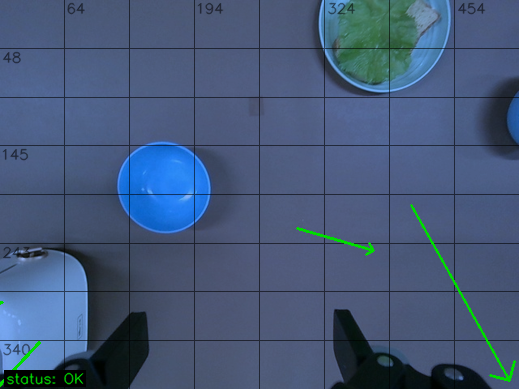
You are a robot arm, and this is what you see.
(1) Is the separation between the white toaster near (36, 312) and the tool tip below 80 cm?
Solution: yep
